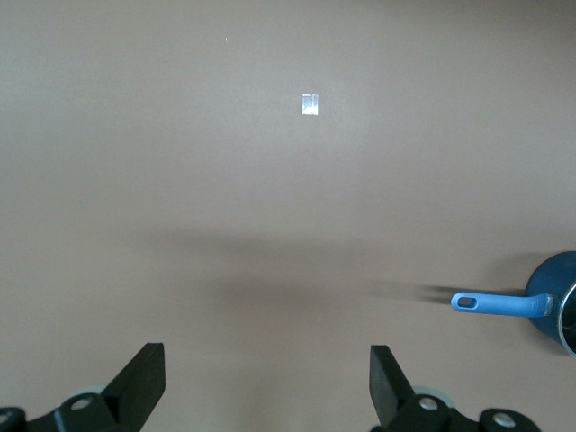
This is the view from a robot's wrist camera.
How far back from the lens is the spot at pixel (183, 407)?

Approx. 0.614 metres.

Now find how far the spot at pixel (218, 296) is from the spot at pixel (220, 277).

Approx. 0.033 metres.

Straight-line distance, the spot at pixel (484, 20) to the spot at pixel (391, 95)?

Approx. 0.178 metres.

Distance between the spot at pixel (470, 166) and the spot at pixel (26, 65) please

Approx. 0.705 metres.

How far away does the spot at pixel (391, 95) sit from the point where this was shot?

Approx. 0.541 metres.

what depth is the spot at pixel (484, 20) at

Approx. 0.526 metres.

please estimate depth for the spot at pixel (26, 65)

Approx. 0.522 metres.

